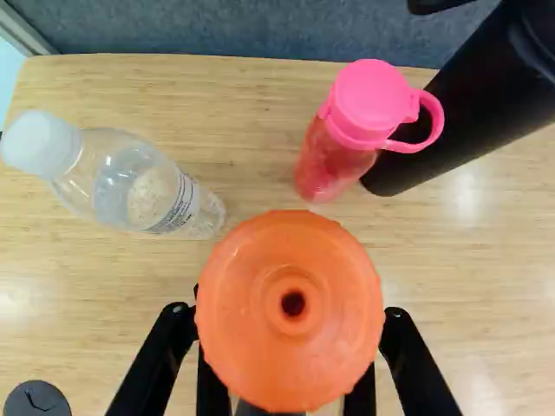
farther from viewpoint the tall black bottle at (486, 96) vs point (398, 211): point (398, 211)
estimated depth of the pink lid at (373, 95) (centimetres): 12.4
line length the tall black bottle at (486, 96) to the pink lid at (373, 95) (centimetres): 6.4
larger camera distance point (462, 376) or point (141, 59): point (141, 59)
